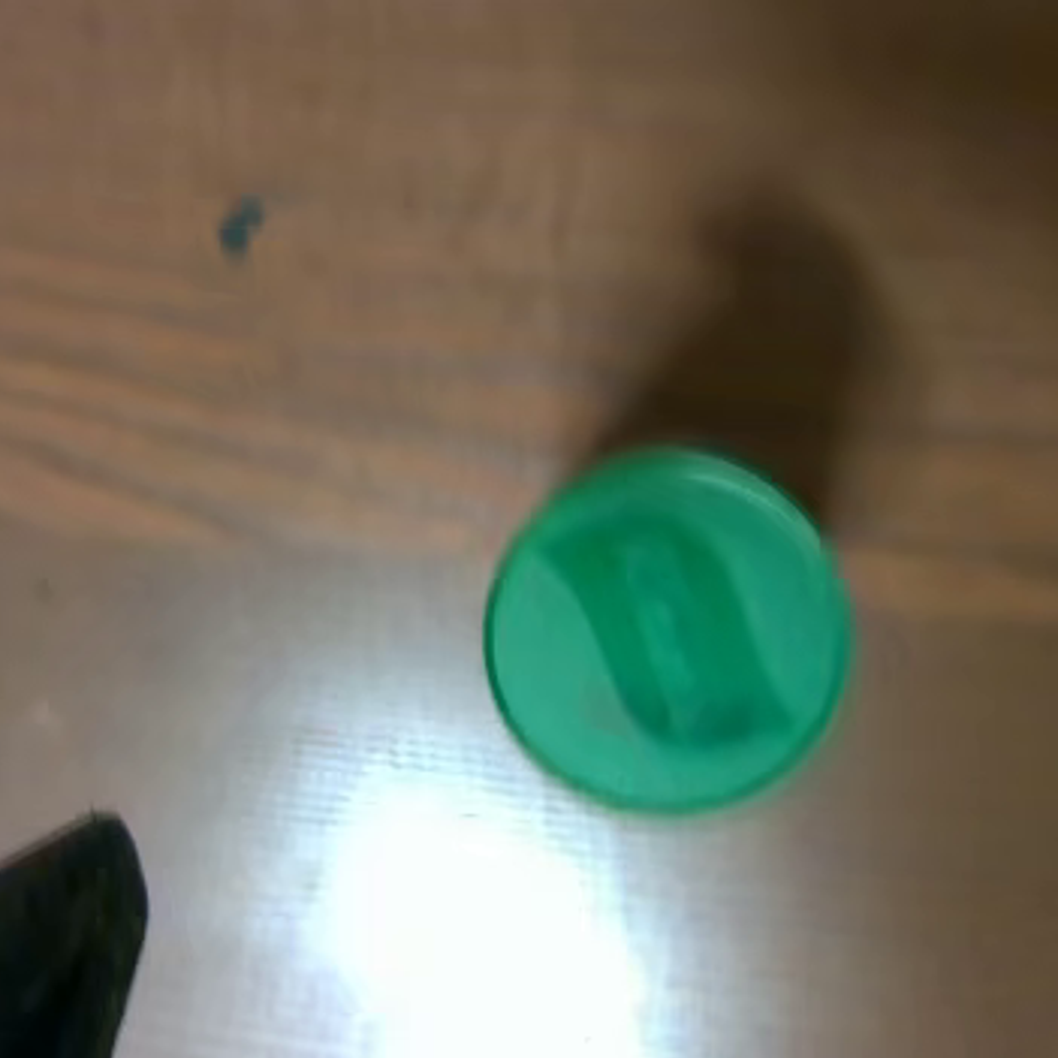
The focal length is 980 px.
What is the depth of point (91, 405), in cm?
25.9
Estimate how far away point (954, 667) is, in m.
0.254
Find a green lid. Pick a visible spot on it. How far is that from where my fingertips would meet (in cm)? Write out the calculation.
Where the fingertips would meet: pixel (615, 897), depth ~ 9.5 cm
Green lid: pixel (670, 601), depth ~ 17.1 cm
Forward = object depth - fingertip depth = 17.1 - 9.5 = 7.6 cm
Right of the fingertips ~ 0.9 cm
Down from the fingertips ~ -2.4 cm
Straight-line distance = sqrt(forward**2 + right**2 + down**2) = sqrt(7.6**2 + 0.9**2 + (-2.4)**2) = 8.0 cm
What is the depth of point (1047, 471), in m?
0.246
